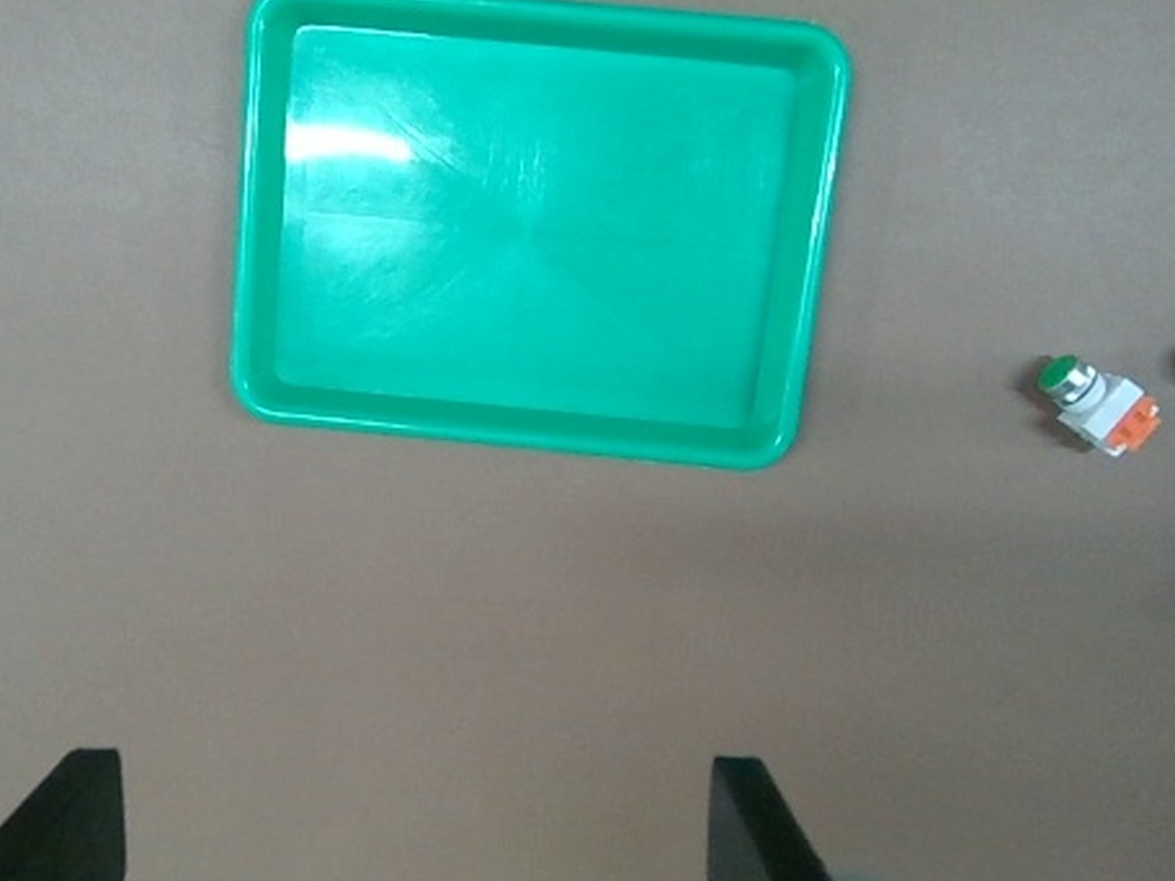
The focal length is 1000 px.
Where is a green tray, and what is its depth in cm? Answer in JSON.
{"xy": [537, 220], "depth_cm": 59.5}
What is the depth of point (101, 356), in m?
0.619
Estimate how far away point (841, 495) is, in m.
0.621
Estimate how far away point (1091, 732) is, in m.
0.646
